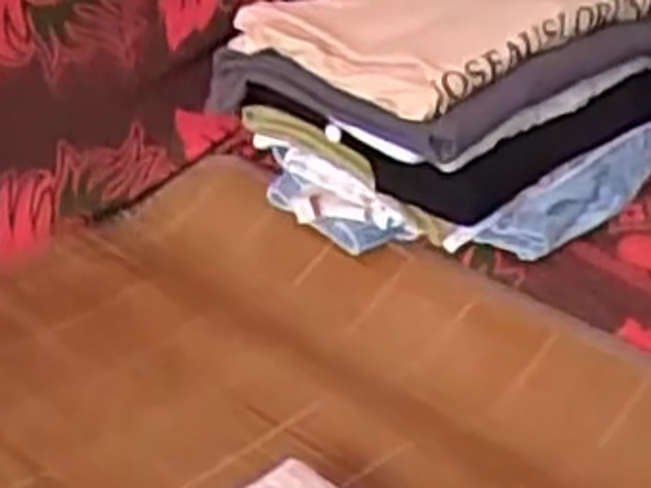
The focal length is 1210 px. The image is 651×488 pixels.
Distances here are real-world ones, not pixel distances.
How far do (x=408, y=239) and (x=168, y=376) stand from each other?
0.200 metres

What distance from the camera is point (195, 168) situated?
98.3cm

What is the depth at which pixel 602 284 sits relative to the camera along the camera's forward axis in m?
0.788

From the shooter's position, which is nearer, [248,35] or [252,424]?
[252,424]

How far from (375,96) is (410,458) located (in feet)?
0.844

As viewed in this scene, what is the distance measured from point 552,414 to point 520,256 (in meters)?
0.135

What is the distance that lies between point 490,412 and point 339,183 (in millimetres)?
221

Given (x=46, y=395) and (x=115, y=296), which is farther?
(x=115, y=296)

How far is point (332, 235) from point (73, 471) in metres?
0.285

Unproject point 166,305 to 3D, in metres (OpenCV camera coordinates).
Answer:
(-0.110, 0.043, 0.832)

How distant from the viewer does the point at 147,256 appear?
898 millimetres

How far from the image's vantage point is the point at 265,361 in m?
0.770

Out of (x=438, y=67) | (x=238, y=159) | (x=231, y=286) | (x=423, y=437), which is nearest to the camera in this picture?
(x=423, y=437)

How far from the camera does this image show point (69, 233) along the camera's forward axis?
90.3 cm

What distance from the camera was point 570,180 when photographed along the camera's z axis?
860mm

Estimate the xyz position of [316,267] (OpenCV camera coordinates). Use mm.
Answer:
(-6, 17, 868)

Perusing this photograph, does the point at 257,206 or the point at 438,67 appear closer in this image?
the point at 438,67

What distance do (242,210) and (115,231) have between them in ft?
0.329

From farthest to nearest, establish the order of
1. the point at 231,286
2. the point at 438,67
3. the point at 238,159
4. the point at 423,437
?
1. the point at 238,159
2. the point at 231,286
3. the point at 438,67
4. the point at 423,437

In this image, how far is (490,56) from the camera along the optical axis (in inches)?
30.94

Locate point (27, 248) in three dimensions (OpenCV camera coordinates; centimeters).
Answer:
(-22.1, 0.3, 88.2)

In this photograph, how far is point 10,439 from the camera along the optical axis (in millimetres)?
689

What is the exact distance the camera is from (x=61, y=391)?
738 mm
